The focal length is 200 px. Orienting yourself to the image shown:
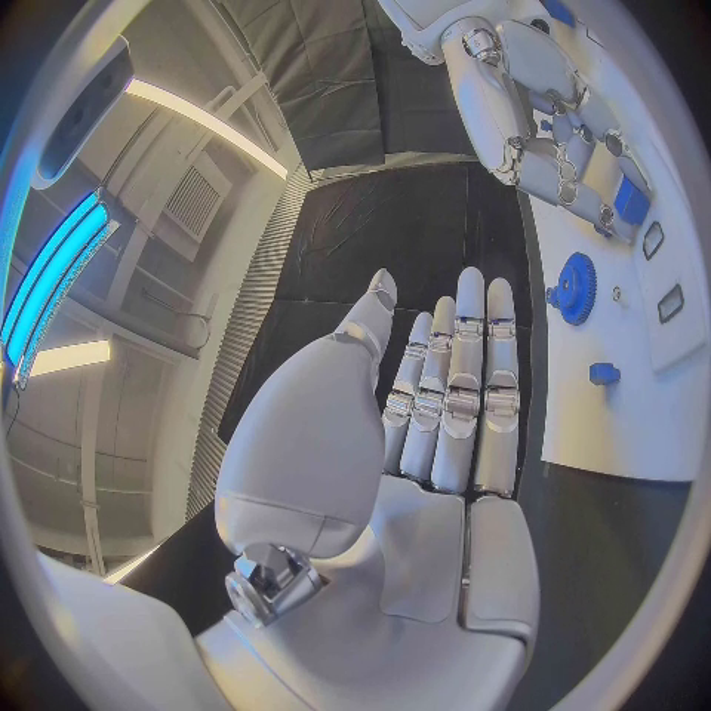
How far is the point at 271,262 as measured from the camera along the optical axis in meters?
1.249

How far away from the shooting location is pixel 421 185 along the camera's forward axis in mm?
888

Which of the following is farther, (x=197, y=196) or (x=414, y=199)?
(x=197, y=196)

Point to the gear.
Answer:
(575, 280)

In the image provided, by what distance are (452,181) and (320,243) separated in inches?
30.51

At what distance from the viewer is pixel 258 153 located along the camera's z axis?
1277 millimetres

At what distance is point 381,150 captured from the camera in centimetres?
101.3

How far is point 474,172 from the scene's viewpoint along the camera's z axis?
30.47 inches

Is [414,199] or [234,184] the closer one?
[414,199]

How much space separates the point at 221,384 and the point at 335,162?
1.459 m

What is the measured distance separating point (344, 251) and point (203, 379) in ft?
4.264

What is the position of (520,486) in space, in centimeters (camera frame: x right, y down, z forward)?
(24.8, 15.7, 22.2)

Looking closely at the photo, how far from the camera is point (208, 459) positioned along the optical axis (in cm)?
107.1

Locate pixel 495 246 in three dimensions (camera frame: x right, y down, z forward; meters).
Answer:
(0.558, -0.364, 0.655)

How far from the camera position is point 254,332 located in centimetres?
114.9

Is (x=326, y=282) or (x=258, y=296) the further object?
(x=258, y=296)

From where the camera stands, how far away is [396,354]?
0.743 metres

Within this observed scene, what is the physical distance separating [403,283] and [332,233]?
527mm
